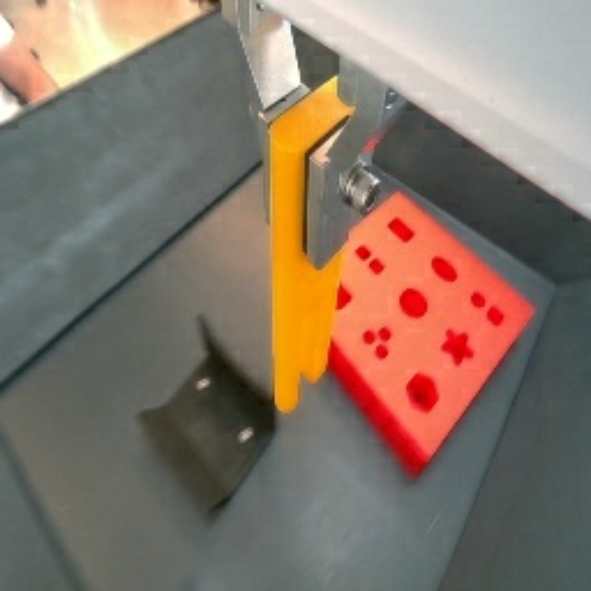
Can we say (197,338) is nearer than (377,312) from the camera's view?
No

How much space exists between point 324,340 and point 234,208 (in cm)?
43.5

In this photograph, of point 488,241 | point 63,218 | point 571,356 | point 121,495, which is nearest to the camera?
point 121,495

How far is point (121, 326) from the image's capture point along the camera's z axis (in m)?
0.501

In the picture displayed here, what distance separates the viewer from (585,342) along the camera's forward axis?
0.444 meters

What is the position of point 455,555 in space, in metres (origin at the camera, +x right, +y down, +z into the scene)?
(0.173, 0.202, 0.369)

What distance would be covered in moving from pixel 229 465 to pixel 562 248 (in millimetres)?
524

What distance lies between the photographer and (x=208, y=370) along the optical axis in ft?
1.522

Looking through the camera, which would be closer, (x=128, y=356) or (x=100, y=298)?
(x=128, y=356)

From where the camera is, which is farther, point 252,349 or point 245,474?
point 252,349

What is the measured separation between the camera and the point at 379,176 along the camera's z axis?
66.0cm

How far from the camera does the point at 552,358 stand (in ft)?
1.505

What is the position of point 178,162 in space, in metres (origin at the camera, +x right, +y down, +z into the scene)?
(-0.179, -0.162, 0.585)

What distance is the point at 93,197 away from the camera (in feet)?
1.697

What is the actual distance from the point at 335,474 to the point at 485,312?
247 millimetres

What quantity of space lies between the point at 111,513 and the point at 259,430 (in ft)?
0.568

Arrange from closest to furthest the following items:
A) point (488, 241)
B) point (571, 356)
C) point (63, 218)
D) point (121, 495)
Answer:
point (121, 495) < point (571, 356) < point (63, 218) < point (488, 241)

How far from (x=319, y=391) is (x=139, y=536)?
237 millimetres

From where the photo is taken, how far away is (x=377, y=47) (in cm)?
7.4

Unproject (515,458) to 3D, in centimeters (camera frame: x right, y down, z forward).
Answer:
(25.5, 13.7, 39.9)

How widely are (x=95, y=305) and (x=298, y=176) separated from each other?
1.594 ft

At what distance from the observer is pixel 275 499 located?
1.313 ft

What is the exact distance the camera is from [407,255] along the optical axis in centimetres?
50.4
